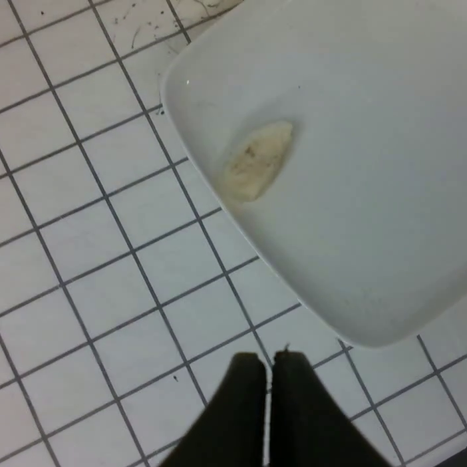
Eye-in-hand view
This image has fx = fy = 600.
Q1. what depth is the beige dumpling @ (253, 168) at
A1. The beige dumpling @ (253, 168) lies at roughly 0.373 meters from the camera.

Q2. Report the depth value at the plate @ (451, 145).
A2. The range from the camera to the plate @ (451, 145) is 0.409 meters.

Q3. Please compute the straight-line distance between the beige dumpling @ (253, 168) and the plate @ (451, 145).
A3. The estimated distance from the plate @ (451, 145) to the beige dumpling @ (253, 168) is 0.141 meters.

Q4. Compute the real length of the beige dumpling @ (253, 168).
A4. Tip to tip, the beige dumpling @ (253, 168) measures about 0.057 meters.

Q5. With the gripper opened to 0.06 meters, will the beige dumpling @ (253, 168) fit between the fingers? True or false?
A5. true

